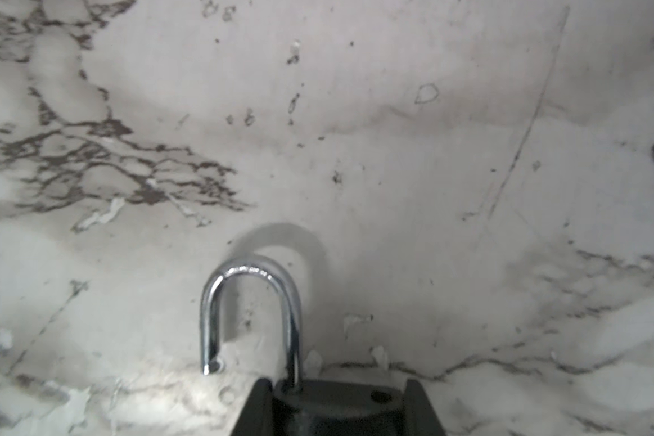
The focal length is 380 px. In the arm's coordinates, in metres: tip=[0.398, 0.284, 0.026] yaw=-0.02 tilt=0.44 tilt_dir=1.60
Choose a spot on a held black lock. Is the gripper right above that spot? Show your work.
Held black lock: pixel (335, 425)
Spot straight below the gripper: (342, 403)
Error right in the image ≈ -0.001 m
Error up in the image ≈ 0.002 m
Image right, in the arm's axes = (cos(yaw), sin(yaw)) = (cos(-0.02), sin(-0.02)) = (1.000, -0.020)
Image up, in the arm's axes = (-sin(yaw), cos(yaw)) = (0.020, 1.000)
Move = error right × image right + error up × image up = -0.001 × (1.000, -0.020) + 0.002 × (0.020, 1.000) = (-0.001, 0.002) m
New position = tip + move = (0.398, 0.284) + (-0.001, 0.002) = (0.397, 0.286) m
Length of the move = √((-0.001)² + 0.002²) = 0.002 m
Lined up (within 0.02 m)? 0.002 < 0.02, so yes
